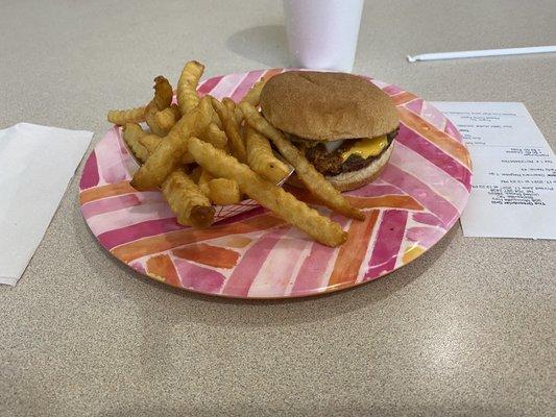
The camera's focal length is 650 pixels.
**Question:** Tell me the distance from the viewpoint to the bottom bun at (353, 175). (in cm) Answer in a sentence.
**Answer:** The range from the camera to the bottom bun at (353, 175) is 46.4 cm.

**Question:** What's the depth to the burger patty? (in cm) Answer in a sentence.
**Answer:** The distance between the lens and the burger patty is 45.8 cm.

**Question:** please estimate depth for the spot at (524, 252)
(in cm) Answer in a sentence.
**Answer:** From the viewpoint of this photo, the spot at (524, 252) is 42.5 cm away.

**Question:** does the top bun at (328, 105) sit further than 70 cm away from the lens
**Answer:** no

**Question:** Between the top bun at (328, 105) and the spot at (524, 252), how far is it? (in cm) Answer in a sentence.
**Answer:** From the spot at (524, 252) to the top bun at (328, 105) it is 16.4 cm.

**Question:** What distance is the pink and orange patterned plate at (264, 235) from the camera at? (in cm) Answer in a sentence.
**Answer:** The image puts the pink and orange patterned plate at (264, 235) at a depth of 43.2 cm.

